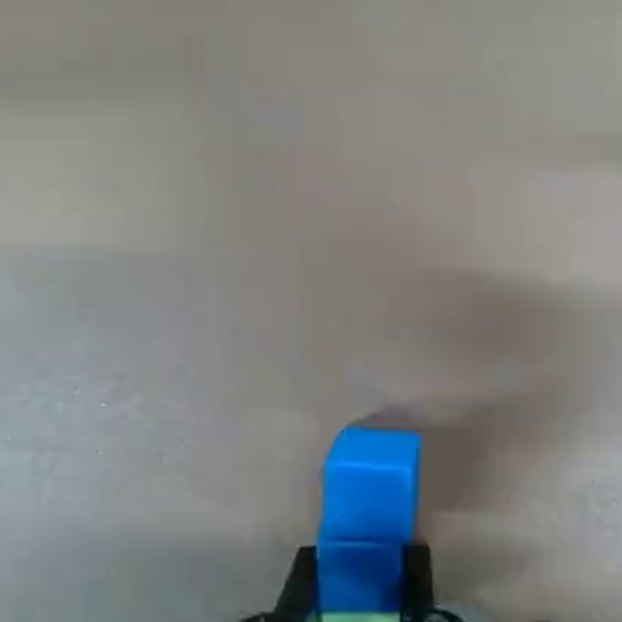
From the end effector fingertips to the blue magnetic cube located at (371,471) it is 4.3cm.
